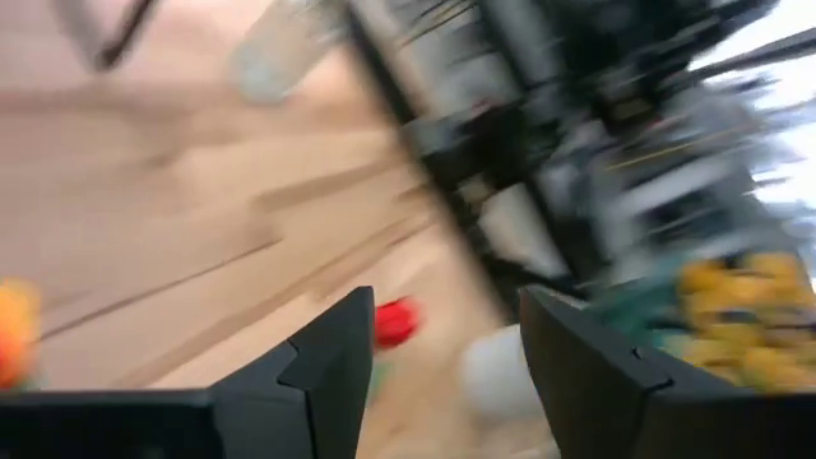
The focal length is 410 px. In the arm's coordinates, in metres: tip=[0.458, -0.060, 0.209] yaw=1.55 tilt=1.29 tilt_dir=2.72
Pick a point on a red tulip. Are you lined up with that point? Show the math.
Red tulip: pixel (397, 323)
Spot straight below the gripper: (89, 445)
Gap right in the picture ≈ 0.175 m
Gap up in the picture ≈ 0.131 m
Picture right, in the arm's axes = (cos(yaw), sin(yaw)) = (cos(1.55), sin(1.55)) = (0.021, 1.000)
Picture up, in the arm's axes = (-sin(yaw), cos(yaw)) = (-1.000, 0.021)
Move = gap right * picture right + gap up * picture up = 0.175 * (0.021, 1.000) + 0.131 * (-1.000, 0.021) = (-0.127, 0.178) m
Target = tip + move = (0.458, -0.060) + (-0.127, 0.178) = (0.331, 0.118) m
Length of the move = sqrt((-0.127)^2 + 0.178^2) = 0.219 m
Lined up (within 0.02 m)? 0.219 >= 0.02, so no
